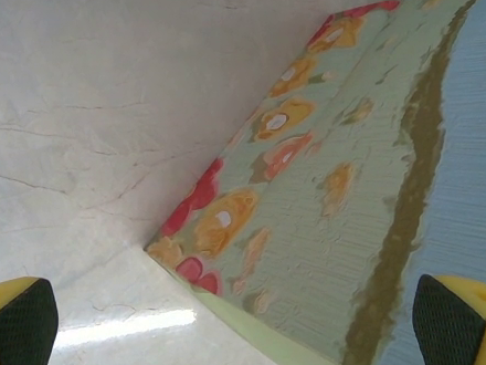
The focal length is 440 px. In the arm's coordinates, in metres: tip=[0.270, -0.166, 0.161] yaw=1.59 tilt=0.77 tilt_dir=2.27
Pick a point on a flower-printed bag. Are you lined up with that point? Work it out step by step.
Flower-printed bag: pixel (414, 145)
Where the gripper would land if lowered straight down: (52, 210)
Offset right in the image ≈ 0.095 m
Offset up in the image ≈ 0.031 m
Image right, in the arm's axes = (cos(yaw), sin(yaw)) = (cos(1.59), sin(1.59)) = (-0.019, 1.000)
Image up, in the arm's axes = (-sin(yaw), cos(yaw)) = (-1.000, -0.019)
Move = offset right * image right + offset up * image up = 0.095 * (-0.019, 1.000) + 0.031 * (-1.000, -0.019) = (-0.033, 0.094) m
Target = tip + move = (0.270, -0.166) + (-0.033, 0.094) = (0.237, -0.072) m
Distance to move = sqrt((-0.033)^2 + 0.094^2) = 0.100 m
Lined up (within 0.02 m)? 0.100 >= 0.02, so no
